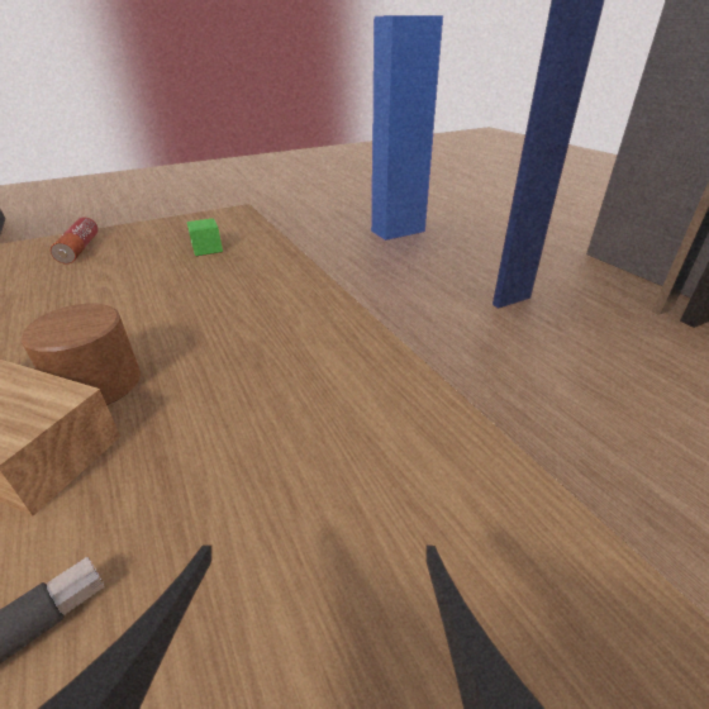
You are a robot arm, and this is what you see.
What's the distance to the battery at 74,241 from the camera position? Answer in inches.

Somewhere near 16.5 in.

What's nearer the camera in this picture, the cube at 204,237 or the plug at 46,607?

That would be the plug.

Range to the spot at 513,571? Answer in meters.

It's about 0.177 m away.

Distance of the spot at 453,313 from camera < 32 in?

No

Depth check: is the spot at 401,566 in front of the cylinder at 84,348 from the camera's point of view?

Yes

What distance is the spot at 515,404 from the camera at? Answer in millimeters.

Somewhere near 1483 mm.

